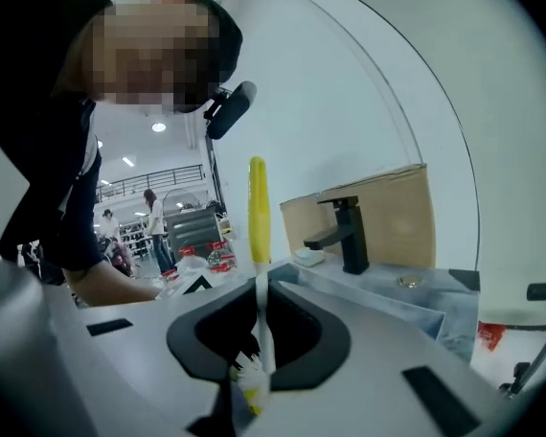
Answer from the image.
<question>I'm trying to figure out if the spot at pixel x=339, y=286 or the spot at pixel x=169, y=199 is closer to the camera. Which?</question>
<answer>The spot at pixel x=339, y=286</answer>
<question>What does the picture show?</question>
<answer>A gripper's-eye view shows an upright yellow and white stick-like object in front of a sink area, with a person leaning in on the left and a large indoor space behind.</answer>
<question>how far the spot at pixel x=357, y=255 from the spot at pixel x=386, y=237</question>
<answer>95 millimeters</answer>
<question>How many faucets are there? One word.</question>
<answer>One</answer>
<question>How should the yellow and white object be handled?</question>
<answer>Grip it gently but firmly around its slender shaft and keep it steady so it doesn't slip.</answer>
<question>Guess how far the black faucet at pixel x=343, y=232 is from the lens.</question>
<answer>288 millimeters</answer>
